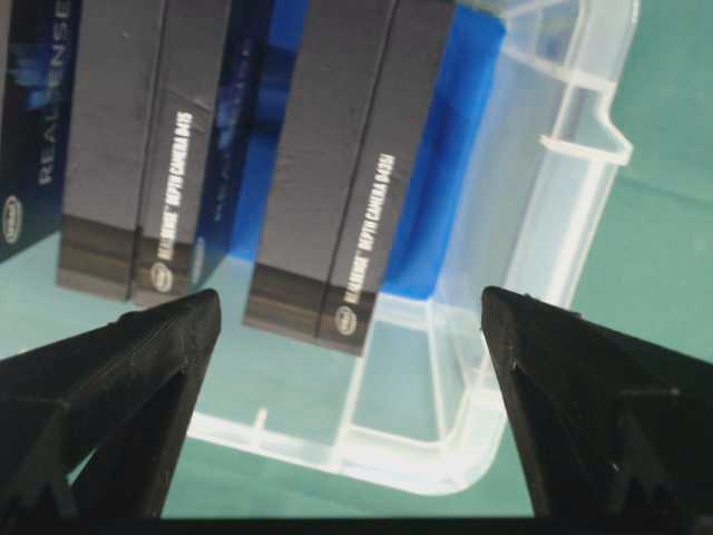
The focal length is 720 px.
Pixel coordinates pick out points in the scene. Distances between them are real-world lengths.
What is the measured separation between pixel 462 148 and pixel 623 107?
8.3 cm

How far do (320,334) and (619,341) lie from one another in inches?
7.83

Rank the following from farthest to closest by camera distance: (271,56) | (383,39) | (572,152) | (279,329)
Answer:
(271,56) → (279,329) → (383,39) → (572,152)

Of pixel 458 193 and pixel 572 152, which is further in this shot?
pixel 458 193

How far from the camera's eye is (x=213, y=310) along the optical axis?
0.16m

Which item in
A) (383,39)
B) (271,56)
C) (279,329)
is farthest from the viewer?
(271,56)

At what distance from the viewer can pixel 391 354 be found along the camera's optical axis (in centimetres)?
33.7

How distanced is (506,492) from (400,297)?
14.9cm

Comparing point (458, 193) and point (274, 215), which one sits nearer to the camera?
point (274, 215)

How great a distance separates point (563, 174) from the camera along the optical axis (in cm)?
22.5

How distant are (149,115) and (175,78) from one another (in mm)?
18

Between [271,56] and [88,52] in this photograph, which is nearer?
[88,52]

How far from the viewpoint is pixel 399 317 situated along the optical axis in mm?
381

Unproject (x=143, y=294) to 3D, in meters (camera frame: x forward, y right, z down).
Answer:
(0.306, -0.088, 0.008)

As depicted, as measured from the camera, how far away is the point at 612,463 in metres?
0.10

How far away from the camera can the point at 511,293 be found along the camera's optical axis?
143 mm

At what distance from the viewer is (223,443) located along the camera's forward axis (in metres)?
0.26

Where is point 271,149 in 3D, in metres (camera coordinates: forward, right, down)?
(0.373, -0.042, -0.065)

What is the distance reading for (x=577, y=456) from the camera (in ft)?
0.40

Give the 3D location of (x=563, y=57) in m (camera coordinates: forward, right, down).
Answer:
(0.230, 0.067, -0.070)

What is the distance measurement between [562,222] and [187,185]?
14.7 centimetres

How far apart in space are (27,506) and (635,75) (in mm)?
347

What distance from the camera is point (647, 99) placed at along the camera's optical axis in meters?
0.36
